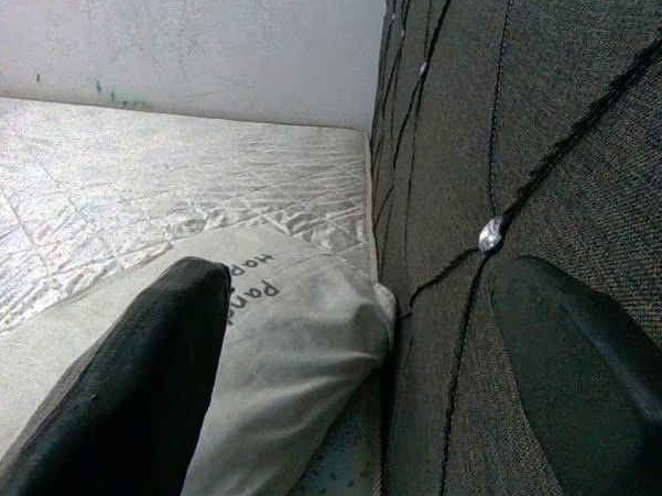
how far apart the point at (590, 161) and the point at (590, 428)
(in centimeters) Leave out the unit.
9.4

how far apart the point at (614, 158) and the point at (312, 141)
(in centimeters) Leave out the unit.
109.3

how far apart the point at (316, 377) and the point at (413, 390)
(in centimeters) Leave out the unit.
9.1

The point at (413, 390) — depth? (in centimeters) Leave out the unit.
35.0

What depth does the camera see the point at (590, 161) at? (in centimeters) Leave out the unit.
13.6

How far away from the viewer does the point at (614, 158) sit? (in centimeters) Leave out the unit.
12.5

